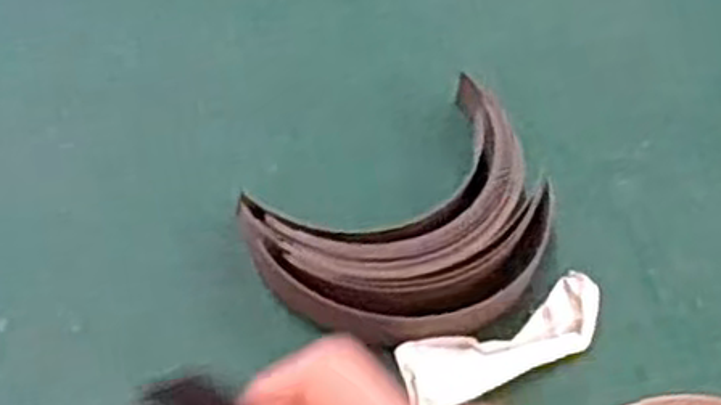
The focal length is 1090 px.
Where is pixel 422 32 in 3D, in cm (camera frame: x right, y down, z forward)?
(3.8, -10.4, 66.8)

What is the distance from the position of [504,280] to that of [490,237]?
2.4cm

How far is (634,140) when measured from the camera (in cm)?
62.9

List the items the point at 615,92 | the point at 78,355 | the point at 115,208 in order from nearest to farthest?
1. the point at 78,355
2. the point at 115,208
3. the point at 615,92

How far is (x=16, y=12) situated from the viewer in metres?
0.664

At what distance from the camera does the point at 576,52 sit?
2.179 ft

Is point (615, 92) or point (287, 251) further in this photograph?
point (615, 92)

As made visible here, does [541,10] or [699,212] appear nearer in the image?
[699,212]

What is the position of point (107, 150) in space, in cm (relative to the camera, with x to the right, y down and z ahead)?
(-14.4, -3.0, 60.6)

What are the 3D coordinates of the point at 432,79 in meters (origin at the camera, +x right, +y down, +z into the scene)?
(0.042, -0.073, 0.649)

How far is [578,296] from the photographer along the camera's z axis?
554 mm

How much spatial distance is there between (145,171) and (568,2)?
0.285m

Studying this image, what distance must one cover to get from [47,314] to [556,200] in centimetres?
27.4

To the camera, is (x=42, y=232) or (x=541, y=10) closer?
(x=42, y=232)

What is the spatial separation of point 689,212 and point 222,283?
0.254m

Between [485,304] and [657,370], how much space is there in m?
0.088

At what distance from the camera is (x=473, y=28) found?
67.3 centimetres

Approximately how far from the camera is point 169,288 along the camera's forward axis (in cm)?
55.6

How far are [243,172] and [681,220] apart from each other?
9.31 inches

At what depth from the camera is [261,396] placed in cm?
27.2

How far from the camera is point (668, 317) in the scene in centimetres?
56.5

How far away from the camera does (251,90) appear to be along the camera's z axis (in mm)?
629

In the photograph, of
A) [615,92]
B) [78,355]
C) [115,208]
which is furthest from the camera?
[615,92]
